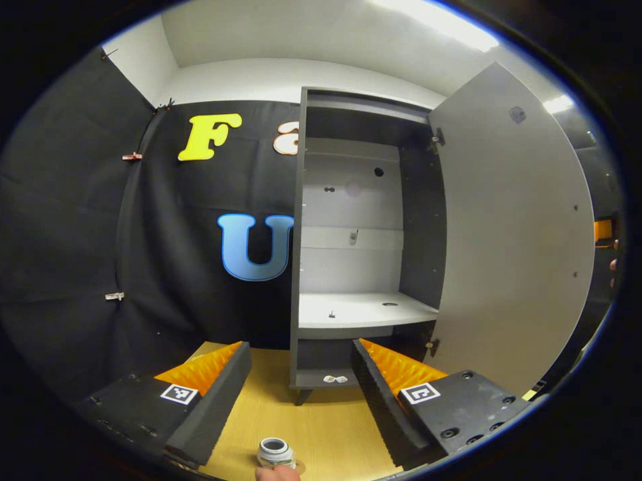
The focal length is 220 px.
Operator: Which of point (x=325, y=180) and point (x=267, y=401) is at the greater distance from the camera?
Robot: point (x=325, y=180)
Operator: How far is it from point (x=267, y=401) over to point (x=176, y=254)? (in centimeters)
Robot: about 71.6 cm
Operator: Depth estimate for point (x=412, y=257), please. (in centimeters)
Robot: about 64.2 cm
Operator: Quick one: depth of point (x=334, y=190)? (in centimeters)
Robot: about 71.1 cm
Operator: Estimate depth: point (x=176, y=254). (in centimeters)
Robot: about 73.2 cm
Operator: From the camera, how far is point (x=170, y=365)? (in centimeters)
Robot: about 69.2 cm
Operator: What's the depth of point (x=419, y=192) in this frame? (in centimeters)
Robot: about 60.7 cm
